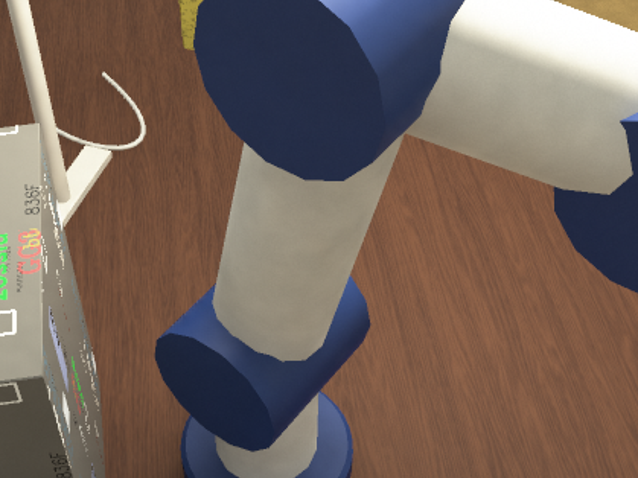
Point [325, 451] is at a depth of 75 cm.
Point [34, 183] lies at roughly 59 cm from the camera.
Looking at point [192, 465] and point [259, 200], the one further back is point [192, 465].
